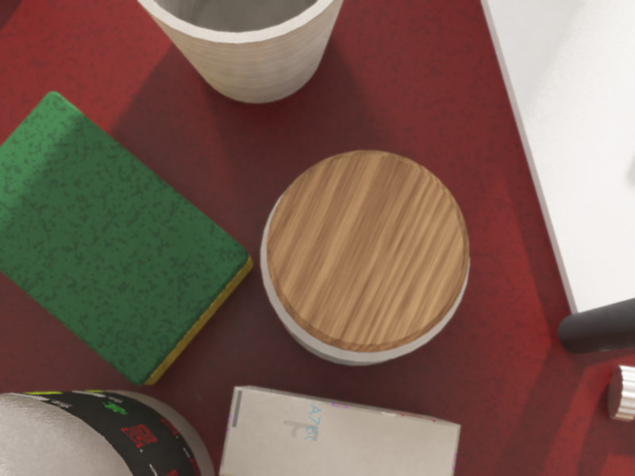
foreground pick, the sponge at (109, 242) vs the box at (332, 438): box
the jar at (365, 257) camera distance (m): 0.311
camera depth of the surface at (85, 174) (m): 0.379
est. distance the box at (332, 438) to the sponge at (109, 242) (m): 0.113
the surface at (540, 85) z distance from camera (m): 0.404
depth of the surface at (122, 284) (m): 0.374
